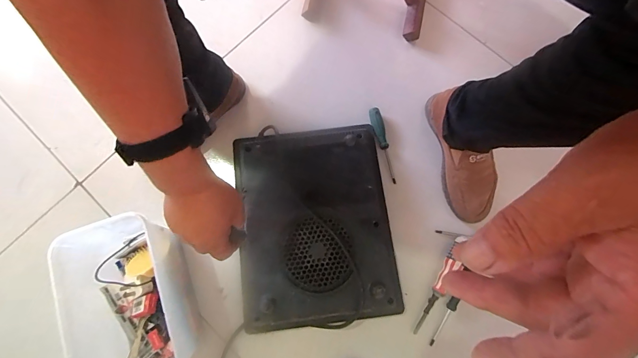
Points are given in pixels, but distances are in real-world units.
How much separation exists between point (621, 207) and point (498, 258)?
0.048 m

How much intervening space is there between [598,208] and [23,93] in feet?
2.999

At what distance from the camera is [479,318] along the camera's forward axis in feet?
1.708

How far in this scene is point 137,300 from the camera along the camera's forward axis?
0.500m

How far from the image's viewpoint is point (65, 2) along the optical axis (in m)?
0.193

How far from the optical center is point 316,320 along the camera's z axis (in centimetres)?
51.7

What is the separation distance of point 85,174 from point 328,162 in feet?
1.569

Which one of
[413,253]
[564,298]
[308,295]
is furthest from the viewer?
[413,253]

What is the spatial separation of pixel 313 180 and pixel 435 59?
0.388 m

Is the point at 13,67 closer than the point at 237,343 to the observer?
No

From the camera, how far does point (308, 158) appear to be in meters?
0.554

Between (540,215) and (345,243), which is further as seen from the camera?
(345,243)

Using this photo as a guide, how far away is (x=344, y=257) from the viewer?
1.689 feet

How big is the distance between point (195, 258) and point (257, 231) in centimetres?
13.3

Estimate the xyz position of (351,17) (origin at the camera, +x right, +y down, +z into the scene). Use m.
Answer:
(0.074, -0.364, 0.689)

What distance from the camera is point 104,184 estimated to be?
59.3 cm

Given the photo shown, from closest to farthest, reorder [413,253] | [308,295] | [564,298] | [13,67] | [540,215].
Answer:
1. [540,215]
2. [564,298]
3. [308,295]
4. [413,253]
5. [13,67]

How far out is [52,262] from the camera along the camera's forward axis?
17.15 inches

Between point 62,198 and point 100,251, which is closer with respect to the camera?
point 100,251

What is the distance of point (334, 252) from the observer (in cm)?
51.8

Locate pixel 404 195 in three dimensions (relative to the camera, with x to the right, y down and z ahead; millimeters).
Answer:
(173, 33, 619)

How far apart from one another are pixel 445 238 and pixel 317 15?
0.528 m

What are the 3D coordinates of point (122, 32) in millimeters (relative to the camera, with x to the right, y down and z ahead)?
(-142, -106, 222)
